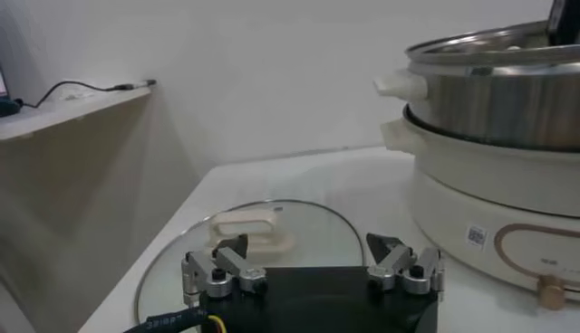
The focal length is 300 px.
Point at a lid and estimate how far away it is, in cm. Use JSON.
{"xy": [314, 238], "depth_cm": 40.1}
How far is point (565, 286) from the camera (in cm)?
24.6
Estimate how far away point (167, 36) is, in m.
0.62
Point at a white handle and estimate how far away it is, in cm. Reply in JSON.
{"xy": [403, 86], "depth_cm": 29.6}
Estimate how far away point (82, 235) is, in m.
0.83
